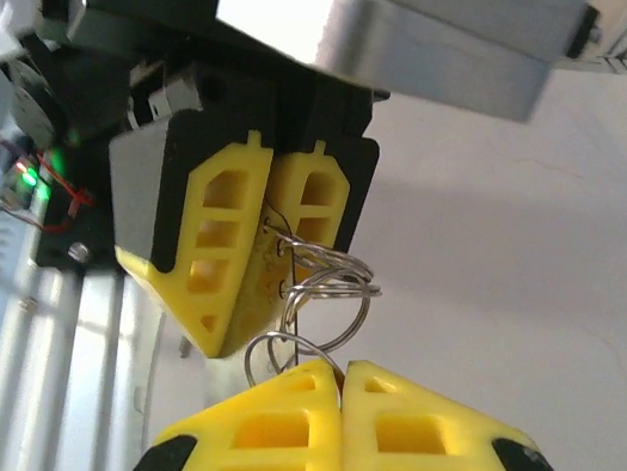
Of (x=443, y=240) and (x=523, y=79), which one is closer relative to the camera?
(x=523, y=79)

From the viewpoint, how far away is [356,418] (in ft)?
0.23

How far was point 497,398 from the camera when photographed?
376 mm

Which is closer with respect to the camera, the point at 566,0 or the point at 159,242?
the point at 566,0

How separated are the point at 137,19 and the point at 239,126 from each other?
29 millimetres

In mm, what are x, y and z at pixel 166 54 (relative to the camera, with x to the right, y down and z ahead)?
(-33, -41, 106)

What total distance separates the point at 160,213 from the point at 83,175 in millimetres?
325

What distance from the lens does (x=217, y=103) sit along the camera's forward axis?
0.338ft

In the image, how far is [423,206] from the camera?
47.3 cm

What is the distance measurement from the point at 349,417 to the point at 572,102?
0.69 metres

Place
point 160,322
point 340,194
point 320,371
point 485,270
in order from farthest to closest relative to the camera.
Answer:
point 485,270 > point 160,322 > point 340,194 > point 320,371

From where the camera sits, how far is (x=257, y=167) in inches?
4.39

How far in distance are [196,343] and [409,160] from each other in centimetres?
41.6

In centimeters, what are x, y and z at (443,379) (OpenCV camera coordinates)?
(10.5, 11.6, 37.8)

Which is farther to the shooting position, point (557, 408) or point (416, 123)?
point (416, 123)

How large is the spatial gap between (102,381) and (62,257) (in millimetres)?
103

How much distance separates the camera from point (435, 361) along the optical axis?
0.39 meters

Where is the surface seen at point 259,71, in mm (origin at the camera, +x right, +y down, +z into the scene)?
(-13, -39, 110)

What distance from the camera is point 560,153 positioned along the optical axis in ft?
1.83

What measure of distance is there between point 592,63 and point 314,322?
659 mm

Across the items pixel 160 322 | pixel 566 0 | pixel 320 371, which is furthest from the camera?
pixel 160 322

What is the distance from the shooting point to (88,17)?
0.09 meters

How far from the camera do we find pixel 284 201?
12.2cm
